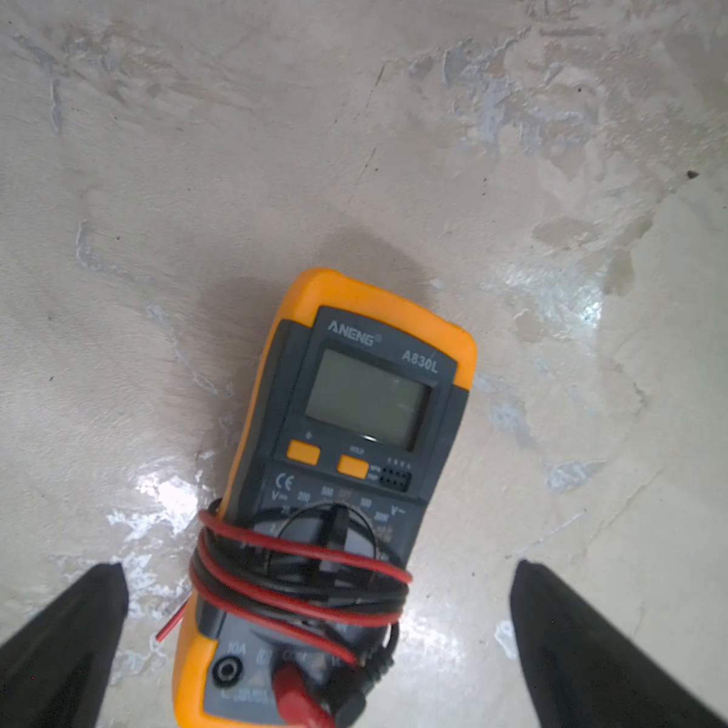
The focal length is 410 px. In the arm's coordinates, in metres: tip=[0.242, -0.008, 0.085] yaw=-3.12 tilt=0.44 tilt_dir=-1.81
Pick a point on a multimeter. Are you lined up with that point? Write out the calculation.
Multimeter: at (366, 367)
Where the gripper would land: (308, 521)
Error right in the image: about 0.019 m
Error up in the image: about 0.045 m
Image right, in the arm's axes = (cos(yaw), sin(yaw)) = (cos(-3.12), sin(-3.12)) = (-1.000, -0.022)
Image up, in the arm's axes = (-sin(yaw), cos(yaw)) = (0.022, -1.000)
Move = error right * image right + error up * image up = 0.019 * (-1.000, -0.022) + 0.045 * (0.022, -1.000) = (-0.018, -0.045) m
Target = tip + move = (0.242, -0.008) + (-0.018, -0.045) = (0.224, -0.053) m
Distance to move = sqrt((-0.018)^2 + (-0.045)^2) = 0.048 m
Lined up (within 0.02 m)? 0.048 >= 0.02, so no
